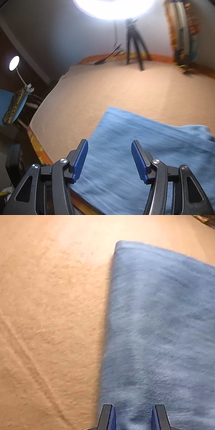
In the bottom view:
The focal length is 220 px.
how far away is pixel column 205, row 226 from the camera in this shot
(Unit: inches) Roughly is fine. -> 16 in
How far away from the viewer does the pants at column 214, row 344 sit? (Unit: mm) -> 171 mm
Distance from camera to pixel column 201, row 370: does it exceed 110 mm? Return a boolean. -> true
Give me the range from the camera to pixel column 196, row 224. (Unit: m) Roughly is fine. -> 0.40 m
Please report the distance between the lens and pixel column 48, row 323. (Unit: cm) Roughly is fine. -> 18 cm
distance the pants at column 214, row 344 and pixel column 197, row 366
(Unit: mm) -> 33 mm
